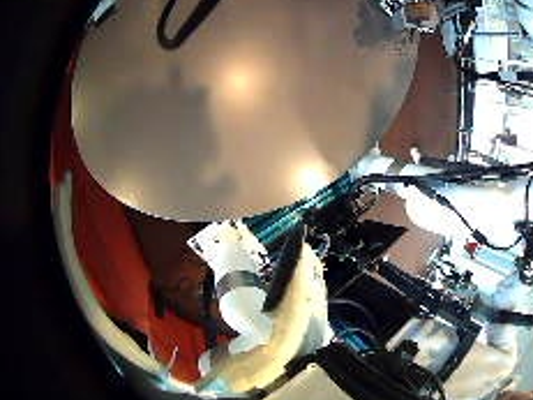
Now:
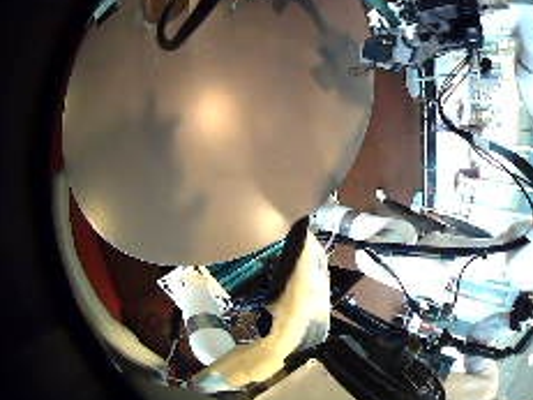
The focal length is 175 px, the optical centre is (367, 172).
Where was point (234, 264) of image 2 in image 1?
[272, 217]
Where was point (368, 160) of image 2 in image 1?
[402, 119]
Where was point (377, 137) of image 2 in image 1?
[412, 95]
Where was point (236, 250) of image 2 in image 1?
[277, 200]
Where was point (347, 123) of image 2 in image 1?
[392, 68]
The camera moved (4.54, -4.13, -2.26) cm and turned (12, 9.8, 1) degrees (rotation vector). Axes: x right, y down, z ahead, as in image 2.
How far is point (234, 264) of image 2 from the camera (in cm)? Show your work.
In image 1: (272, 217)
Lens distortion: too large to triangulate
Depth: about 34.0 cm
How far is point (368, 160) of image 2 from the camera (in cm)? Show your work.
In image 1: (402, 119)
Lens distortion: small
Corrected for the turn = (402, 119) rotated by (-12, -9.8, -1) degrees = (370, 158)
Shift in x = 370 - 368 = 2 px, too small to triangulate
Depth: about 191.8 cm
